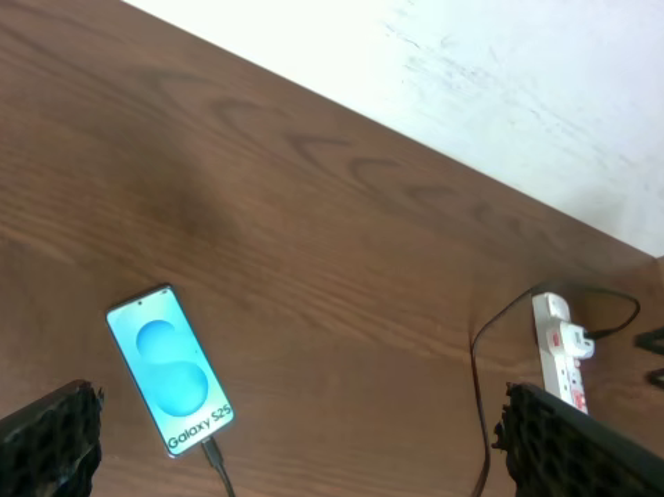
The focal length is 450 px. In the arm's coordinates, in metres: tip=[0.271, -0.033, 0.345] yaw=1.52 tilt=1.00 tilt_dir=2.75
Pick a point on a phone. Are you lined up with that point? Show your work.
Phone: pixel (175, 378)
Spot straight below the gripper: (99, 451)
Gap right in the image ≈ 0.054 m
Gap up in the image ≈ 0.064 m
Image right, in the arm's axes = (cos(yaw), sin(yaw)) = (cos(1.52), sin(1.52)) = (0.051, 0.999)
Image up, in the arm's axes = (-sin(yaw), cos(yaw)) = (-0.999, 0.051)
Move = gap right · image right + gap up · image up = 0.054 · (0.051, 0.999) + 0.064 · (-0.999, 0.051) = (-0.061, 0.057) m
New position = tip + move = (0.271, -0.033) + (-0.061, 0.057) = (0.210, 0.024) m
Distance to move = √((-0.061)² + 0.057²) = 0.083 m
Lined up (within 0.02 m)? 0.083 ≥ 0.02, so no
